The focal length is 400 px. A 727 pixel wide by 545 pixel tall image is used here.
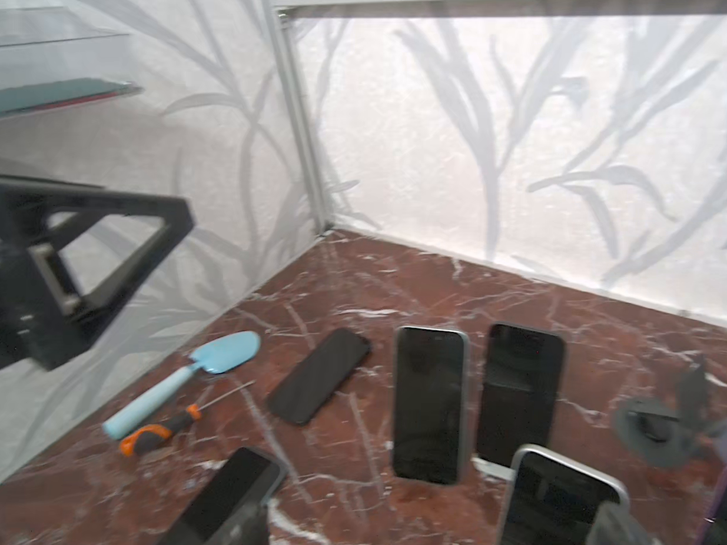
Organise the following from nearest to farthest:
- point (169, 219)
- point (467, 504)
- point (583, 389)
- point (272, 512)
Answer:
point (169, 219)
point (467, 504)
point (272, 512)
point (583, 389)

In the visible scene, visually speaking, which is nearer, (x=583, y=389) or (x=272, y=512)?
(x=272, y=512)

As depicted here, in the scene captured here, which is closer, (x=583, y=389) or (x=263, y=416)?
(x=583, y=389)

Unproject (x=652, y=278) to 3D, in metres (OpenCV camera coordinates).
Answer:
(0.447, 0.007, 0.550)

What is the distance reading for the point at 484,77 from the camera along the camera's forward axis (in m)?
0.579

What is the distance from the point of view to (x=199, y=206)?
0.716 metres

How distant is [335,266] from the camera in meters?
0.751

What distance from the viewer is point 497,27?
0.537 metres

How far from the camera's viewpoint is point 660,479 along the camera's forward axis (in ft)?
1.144

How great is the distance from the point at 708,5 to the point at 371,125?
499 mm

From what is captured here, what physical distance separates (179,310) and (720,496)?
73.7cm

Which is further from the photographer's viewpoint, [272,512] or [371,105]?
[371,105]

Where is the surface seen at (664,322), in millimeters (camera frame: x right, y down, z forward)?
(431, 67, 504)

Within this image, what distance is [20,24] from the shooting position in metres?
0.514

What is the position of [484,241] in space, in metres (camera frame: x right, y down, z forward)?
(0.226, -0.053, 0.709)

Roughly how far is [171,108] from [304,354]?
1.288ft

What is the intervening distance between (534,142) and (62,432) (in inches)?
30.75

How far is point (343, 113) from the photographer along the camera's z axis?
2.524ft

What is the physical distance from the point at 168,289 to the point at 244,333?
0.533ft

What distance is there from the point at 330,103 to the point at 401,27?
0.653 feet

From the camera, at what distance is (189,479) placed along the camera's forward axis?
0.459 m

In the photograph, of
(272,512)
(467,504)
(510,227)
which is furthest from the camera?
(510,227)

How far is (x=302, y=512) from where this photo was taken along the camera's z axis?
403 millimetres
